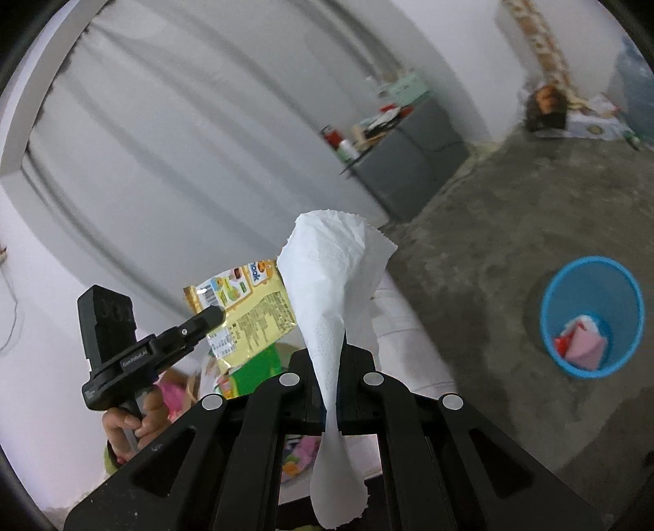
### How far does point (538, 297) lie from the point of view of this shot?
54.7 cm

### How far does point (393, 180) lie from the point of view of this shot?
109.1 cm

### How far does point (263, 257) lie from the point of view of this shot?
131.9 cm

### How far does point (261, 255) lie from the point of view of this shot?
131.0 cm

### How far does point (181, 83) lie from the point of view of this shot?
79.1 cm

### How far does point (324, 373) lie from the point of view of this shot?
8.1 cm

